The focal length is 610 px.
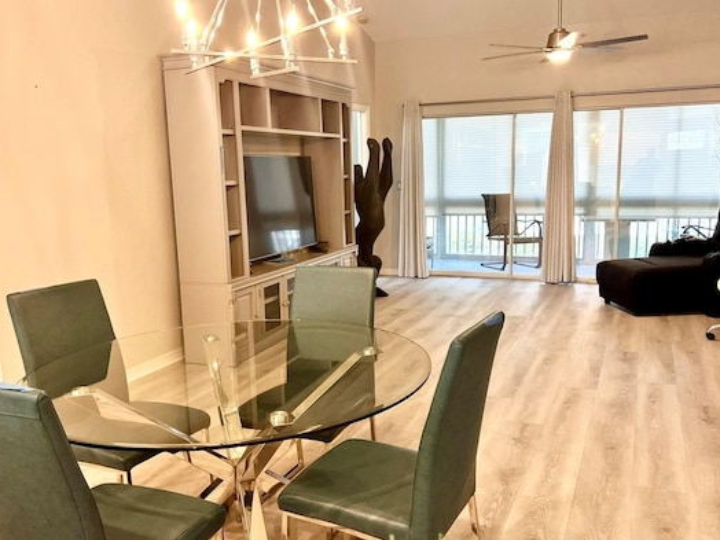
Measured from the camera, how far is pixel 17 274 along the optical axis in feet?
10.6

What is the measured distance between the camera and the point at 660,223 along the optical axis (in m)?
6.77

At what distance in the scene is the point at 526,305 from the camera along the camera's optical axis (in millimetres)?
5990

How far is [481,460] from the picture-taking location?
9.38 feet

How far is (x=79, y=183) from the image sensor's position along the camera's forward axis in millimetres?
3578

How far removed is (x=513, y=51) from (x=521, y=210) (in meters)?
1.80

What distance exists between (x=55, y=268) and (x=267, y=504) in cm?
190

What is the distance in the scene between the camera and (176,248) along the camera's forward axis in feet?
14.2

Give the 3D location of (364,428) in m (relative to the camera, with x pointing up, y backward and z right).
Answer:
(-0.84, -3.23, 0.03)

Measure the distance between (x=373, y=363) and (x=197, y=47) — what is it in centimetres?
134

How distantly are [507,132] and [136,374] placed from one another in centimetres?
580

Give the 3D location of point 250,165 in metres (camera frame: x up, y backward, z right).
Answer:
(0.79, -4.64, -0.83)

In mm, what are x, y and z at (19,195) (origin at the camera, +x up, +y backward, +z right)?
(389, -3230, -1786)

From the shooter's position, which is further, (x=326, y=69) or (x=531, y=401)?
(x=326, y=69)

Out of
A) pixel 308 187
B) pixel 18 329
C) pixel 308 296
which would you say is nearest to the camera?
pixel 18 329

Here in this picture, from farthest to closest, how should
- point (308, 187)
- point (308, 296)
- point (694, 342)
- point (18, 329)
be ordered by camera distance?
point (308, 187) → point (694, 342) → point (308, 296) → point (18, 329)

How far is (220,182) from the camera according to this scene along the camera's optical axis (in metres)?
4.07

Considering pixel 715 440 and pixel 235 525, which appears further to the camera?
pixel 715 440

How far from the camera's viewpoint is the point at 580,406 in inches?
136

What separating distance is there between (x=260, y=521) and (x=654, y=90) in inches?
248

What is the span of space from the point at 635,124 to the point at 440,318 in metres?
3.21

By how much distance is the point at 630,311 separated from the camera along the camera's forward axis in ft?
18.2

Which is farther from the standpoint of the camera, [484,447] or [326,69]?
[326,69]
